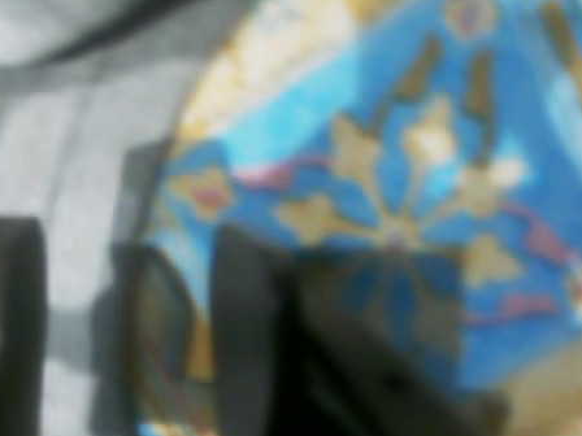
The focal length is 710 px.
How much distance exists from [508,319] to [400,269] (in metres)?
0.031

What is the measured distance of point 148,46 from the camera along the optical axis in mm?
169

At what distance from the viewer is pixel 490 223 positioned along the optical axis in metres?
0.191

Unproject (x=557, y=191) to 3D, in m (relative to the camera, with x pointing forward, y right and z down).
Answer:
(0.193, 0.061, -0.005)

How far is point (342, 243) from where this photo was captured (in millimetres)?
183

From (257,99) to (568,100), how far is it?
0.236 feet

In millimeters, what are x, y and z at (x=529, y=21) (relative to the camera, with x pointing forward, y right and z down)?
(187, 51, -43)

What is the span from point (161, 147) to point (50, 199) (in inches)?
1.18

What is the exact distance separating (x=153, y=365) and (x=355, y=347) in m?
0.100

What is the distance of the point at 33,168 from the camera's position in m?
0.166

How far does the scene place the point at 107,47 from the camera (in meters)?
0.167

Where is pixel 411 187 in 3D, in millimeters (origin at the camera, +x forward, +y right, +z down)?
(185, 27, -7)

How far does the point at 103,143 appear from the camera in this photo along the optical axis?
6.66 inches

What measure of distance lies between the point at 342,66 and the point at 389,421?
118 mm

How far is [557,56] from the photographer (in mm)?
189

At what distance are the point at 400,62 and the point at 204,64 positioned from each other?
4.5 cm

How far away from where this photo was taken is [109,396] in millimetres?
176

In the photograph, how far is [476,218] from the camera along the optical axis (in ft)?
0.622
